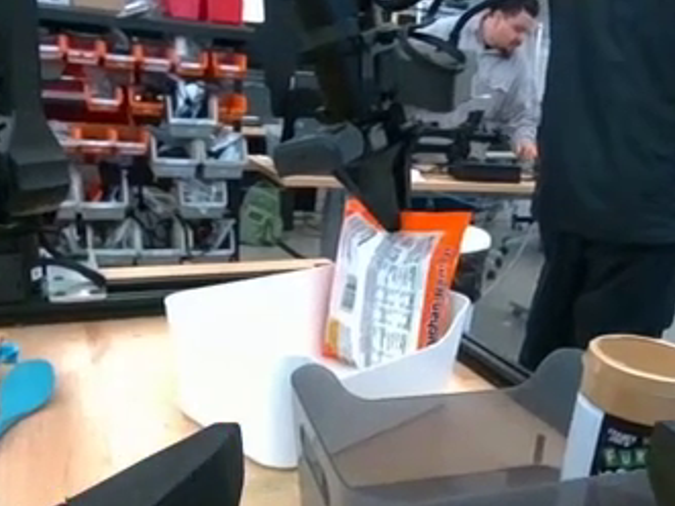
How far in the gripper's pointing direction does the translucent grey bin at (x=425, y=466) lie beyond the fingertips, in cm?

About 26.2 cm.

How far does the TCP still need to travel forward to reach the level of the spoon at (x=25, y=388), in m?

About 0.320 m.

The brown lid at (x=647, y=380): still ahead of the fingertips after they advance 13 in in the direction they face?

No.

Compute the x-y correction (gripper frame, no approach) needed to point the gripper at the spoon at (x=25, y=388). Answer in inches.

10.2 in to the left / 5.5 in down.

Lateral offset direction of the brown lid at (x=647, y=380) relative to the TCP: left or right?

Right.

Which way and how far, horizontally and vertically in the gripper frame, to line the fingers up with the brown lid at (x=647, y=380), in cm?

10.7 cm to the right / 6.5 cm down.

